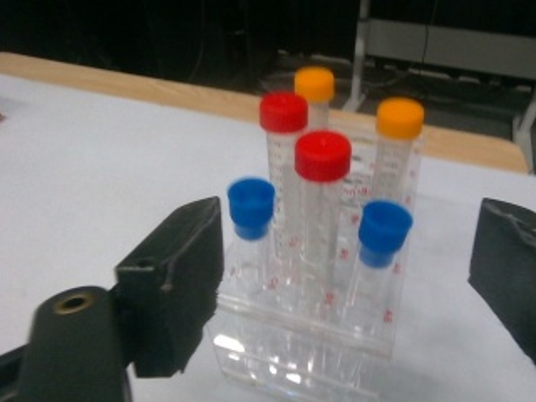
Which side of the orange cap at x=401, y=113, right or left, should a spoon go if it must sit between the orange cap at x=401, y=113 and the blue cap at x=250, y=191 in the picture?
left
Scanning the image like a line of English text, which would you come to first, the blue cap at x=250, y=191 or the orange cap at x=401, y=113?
the blue cap
